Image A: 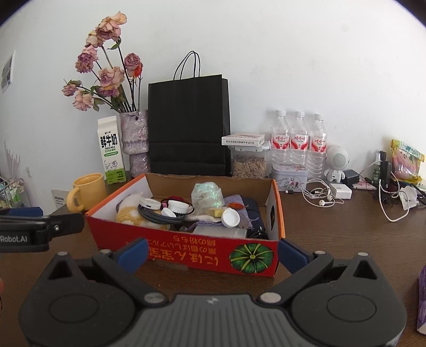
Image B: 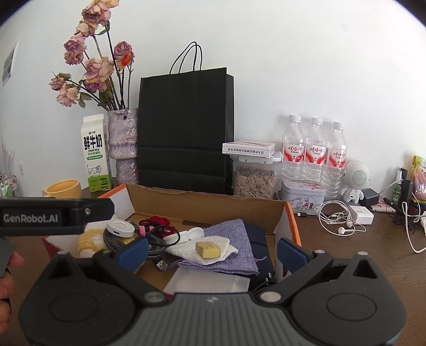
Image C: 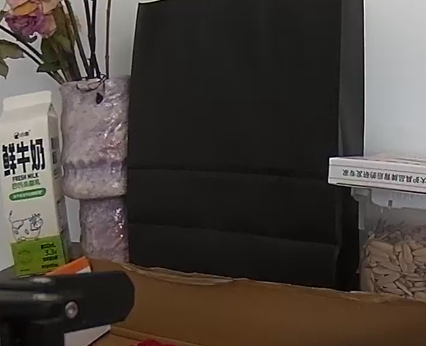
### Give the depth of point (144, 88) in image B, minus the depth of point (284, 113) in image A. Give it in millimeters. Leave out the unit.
-92

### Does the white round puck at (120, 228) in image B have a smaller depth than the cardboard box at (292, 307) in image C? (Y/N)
Y

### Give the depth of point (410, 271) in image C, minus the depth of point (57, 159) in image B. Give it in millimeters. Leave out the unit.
-412

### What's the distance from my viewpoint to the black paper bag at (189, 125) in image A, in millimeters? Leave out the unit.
567

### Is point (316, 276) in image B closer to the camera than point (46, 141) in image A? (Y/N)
Y

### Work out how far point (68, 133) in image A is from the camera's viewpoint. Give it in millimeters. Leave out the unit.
820

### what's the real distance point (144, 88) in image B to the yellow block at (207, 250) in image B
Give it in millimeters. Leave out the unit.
468

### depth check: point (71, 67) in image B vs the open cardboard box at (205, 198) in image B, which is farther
point (71, 67) in image B

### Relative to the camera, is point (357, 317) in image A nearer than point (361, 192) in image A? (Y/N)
Y

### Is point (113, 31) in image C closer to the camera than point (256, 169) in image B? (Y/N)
N

